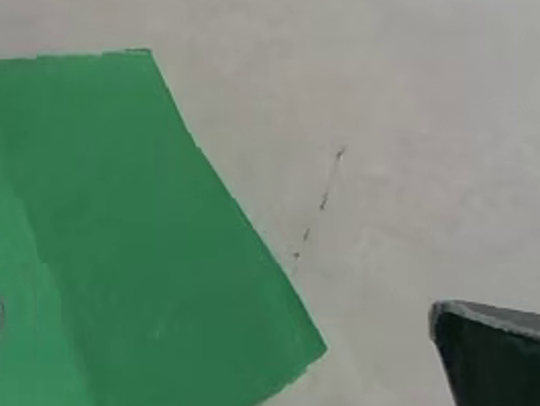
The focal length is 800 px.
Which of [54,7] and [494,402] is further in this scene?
[54,7]

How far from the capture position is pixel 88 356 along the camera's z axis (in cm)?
13.3

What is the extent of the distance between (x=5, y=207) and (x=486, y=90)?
0.312ft

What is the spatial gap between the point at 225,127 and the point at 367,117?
3.0cm

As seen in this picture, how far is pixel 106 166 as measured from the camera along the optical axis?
16.1 centimetres

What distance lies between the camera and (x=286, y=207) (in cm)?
15.0

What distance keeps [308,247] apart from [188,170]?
3.1 centimetres

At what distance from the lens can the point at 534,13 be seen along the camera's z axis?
159 millimetres

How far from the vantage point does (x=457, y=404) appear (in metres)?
0.11

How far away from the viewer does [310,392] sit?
126 mm

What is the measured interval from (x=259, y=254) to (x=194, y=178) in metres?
0.02

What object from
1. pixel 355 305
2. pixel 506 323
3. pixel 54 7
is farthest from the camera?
pixel 54 7

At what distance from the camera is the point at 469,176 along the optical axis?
14.2 centimetres

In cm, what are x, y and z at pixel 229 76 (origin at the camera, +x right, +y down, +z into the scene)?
(-0.9, -2.7, 17.5)

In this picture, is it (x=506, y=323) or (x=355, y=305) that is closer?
(x=506, y=323)

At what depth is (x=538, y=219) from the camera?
134 mm

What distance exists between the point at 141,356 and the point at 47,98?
0.07 metres

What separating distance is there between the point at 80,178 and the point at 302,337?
0.06 metres

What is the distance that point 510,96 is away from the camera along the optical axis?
0.492 feet

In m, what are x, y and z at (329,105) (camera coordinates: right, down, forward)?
(0.011, -0.019, 0.162)

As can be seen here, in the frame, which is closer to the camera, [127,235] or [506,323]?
[506,323]

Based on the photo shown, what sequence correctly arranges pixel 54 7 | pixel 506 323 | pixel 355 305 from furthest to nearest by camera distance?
1. pixel 54 7
2. pixel 355 305
3. pixel 506 323

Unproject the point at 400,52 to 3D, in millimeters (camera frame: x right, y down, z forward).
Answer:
(25, -30, 164)
